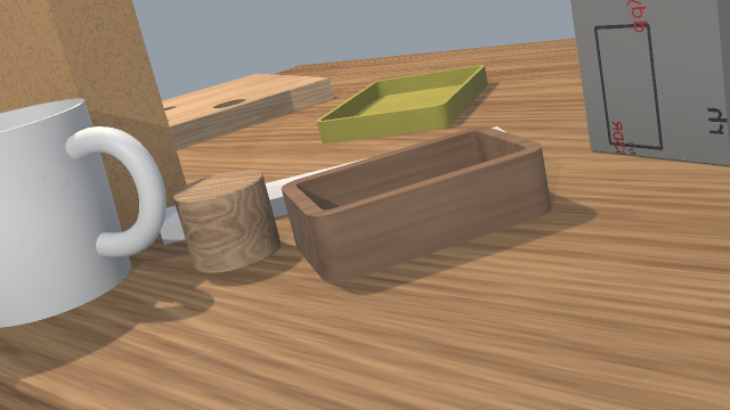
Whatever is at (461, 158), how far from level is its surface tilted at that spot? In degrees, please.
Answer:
90 deg
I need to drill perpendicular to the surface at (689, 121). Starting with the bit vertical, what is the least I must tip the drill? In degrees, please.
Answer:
90 deg
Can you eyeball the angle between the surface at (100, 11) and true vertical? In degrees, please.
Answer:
0 deg
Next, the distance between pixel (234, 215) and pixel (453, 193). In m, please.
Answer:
0.085 m
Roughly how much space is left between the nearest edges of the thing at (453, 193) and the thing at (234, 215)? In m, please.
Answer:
0.007 m
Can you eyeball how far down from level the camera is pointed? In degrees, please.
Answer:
17 deg
